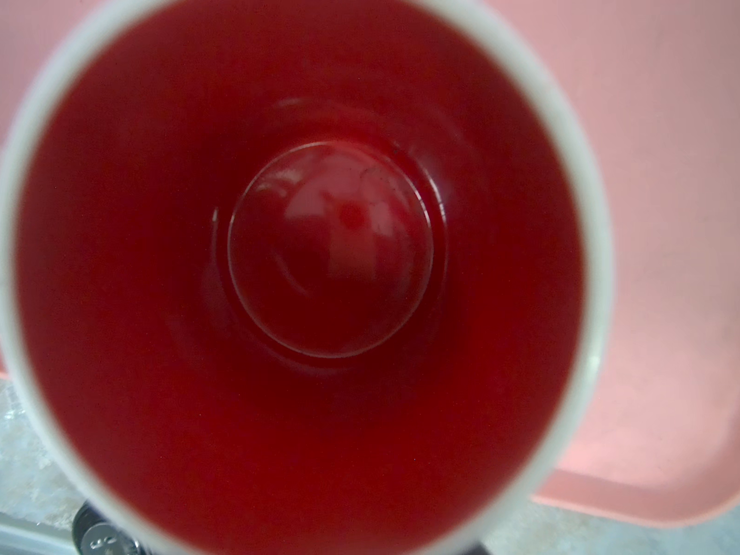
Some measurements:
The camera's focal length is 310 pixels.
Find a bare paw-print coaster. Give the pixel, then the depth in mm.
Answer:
I can't answer that: there isn't a bare paw-print coaster in the photo.
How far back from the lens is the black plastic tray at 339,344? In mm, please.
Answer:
The camera can't see the black plastic tray from here.
